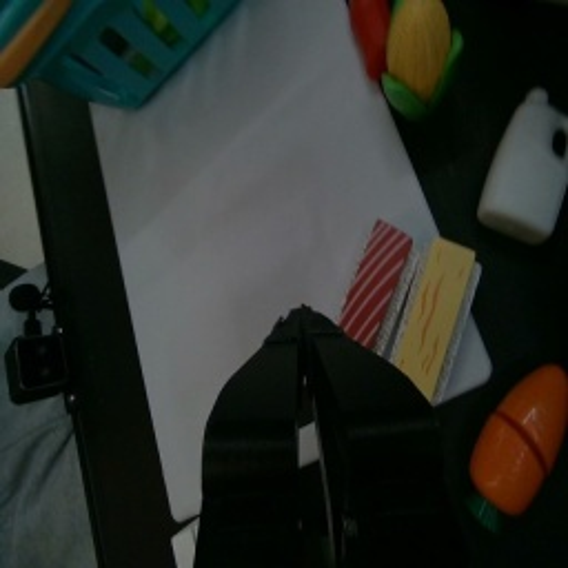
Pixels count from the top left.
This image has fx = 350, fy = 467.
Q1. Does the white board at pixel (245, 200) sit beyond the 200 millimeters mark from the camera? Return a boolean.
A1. true

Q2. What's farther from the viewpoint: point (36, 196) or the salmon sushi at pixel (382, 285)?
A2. point (36, 196)

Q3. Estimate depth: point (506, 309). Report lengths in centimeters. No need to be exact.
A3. 23 centimeters

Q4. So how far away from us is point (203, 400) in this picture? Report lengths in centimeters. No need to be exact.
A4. 31 centimeters

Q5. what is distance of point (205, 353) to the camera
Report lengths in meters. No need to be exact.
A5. 0.32 meters

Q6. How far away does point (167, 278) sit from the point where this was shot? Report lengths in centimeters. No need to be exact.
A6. 34 centimeters

